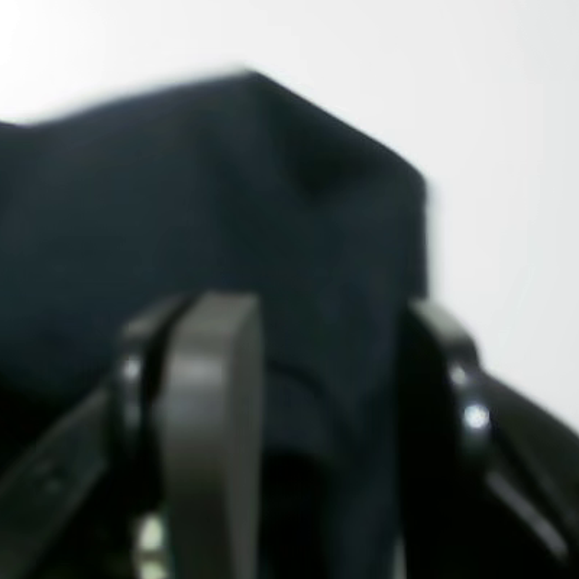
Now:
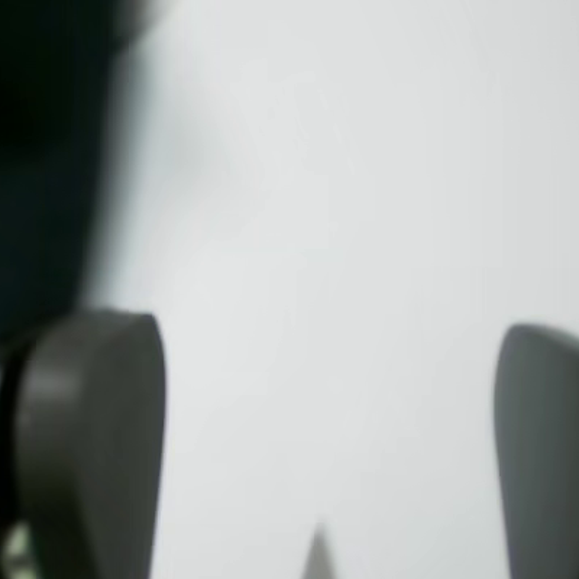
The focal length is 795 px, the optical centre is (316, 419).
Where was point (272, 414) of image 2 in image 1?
out of view
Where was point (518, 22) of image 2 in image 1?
out of view
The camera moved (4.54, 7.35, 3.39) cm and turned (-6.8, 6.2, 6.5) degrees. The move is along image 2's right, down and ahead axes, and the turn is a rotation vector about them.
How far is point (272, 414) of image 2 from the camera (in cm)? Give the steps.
Same point in image 1: out of view, so can't triangulate
Depth ≈ 22.0 cm
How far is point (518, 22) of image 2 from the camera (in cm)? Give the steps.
Same point in image 1: out of view, so can't triangulate
Depth ≈ 27.3 cm
